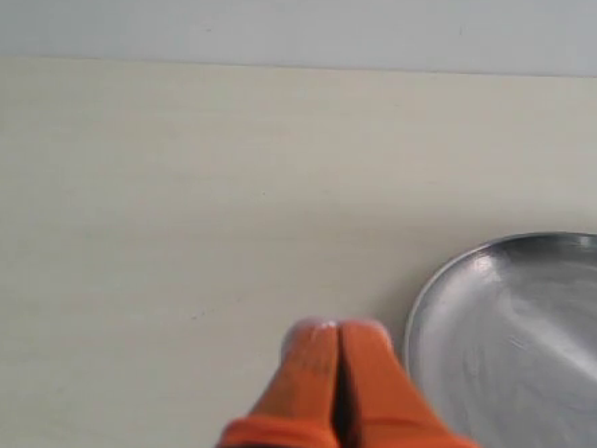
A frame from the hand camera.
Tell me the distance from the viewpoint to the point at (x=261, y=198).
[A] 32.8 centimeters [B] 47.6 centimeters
B
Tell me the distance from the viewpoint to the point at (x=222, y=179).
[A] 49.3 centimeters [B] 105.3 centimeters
A
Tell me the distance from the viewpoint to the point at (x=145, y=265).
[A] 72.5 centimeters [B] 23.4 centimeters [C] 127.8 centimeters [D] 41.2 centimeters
D
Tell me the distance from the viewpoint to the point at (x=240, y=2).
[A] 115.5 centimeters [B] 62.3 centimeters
B
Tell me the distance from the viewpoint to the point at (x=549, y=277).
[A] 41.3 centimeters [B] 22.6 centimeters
A
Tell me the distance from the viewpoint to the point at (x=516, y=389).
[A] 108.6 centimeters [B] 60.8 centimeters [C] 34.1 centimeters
C
